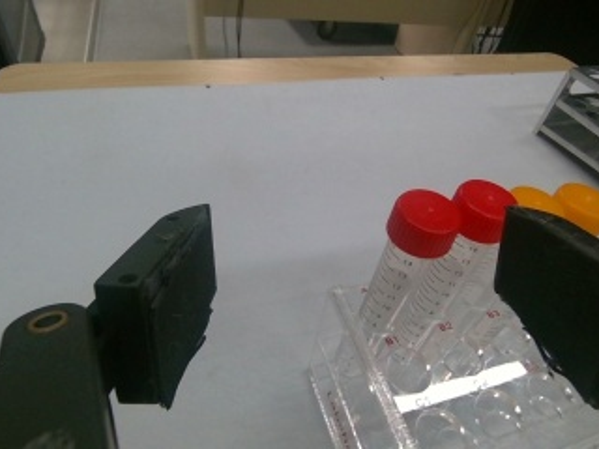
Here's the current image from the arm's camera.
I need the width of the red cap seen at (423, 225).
0.8 inches
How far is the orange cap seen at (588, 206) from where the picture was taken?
5.8 inches
